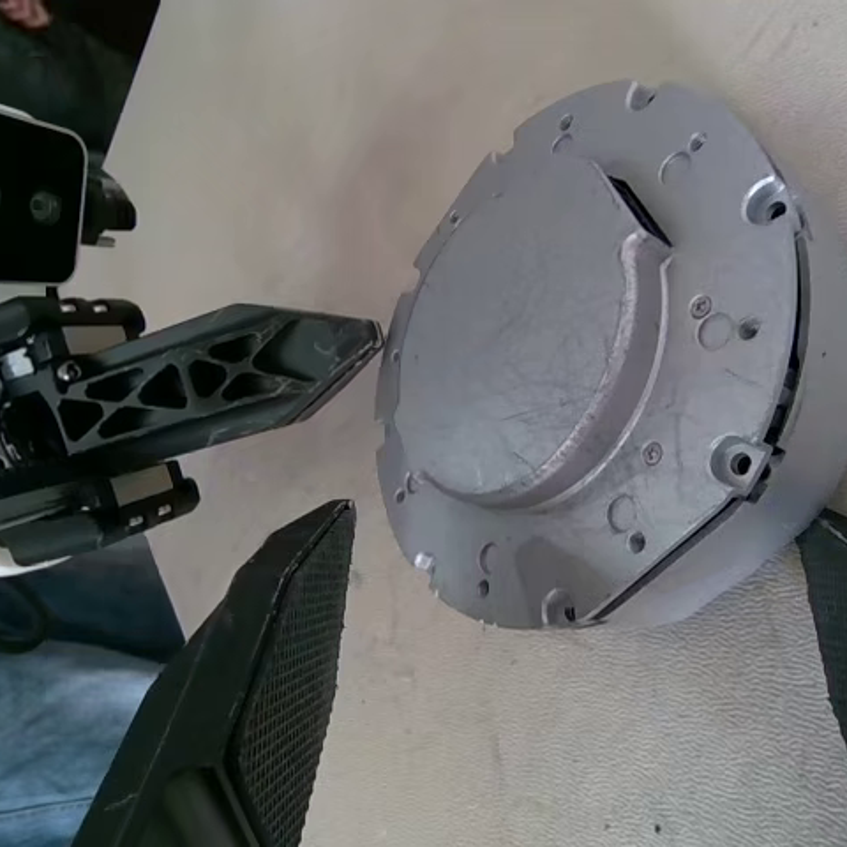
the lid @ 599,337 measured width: 8 centimeters
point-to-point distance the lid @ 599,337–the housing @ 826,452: 3 centimeters
